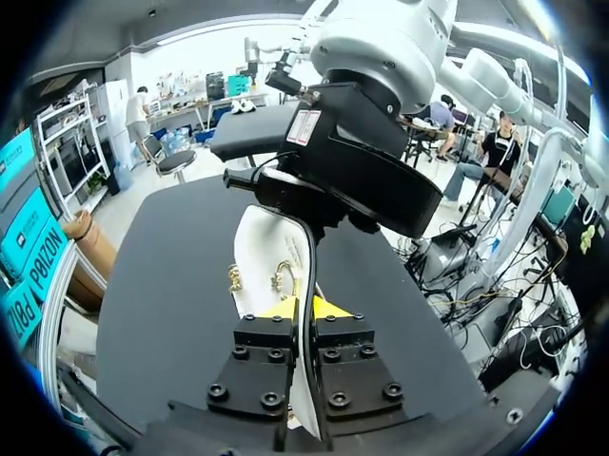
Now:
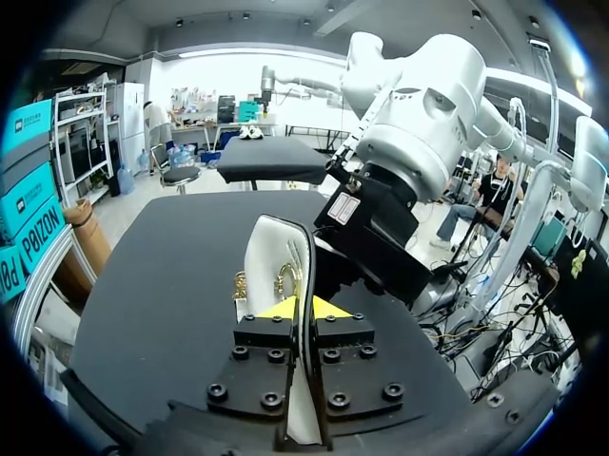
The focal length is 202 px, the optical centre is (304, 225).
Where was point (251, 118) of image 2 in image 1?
[242, 91]
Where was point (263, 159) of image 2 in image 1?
[257, 132]
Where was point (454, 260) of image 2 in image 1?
[463, 223]
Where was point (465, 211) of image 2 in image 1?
[471, 170]
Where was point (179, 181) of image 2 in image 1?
[175, 168]
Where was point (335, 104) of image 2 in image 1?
hidden
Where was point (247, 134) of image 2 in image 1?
[239, 108]
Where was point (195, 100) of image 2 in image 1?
[182, 83]
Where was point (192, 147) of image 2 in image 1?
[186, 130]
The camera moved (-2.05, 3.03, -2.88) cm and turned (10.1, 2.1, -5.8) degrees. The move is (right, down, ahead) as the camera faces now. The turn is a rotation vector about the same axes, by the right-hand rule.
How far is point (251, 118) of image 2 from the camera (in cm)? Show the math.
In image 1: (242, 91)
Lens distortion: too large to triangulate
Depth: about 388.0 cm
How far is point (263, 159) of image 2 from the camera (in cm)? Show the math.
In image 1: (257, 132)
Lens distortion: too large to triangulate
Depth: about 114.2 cm
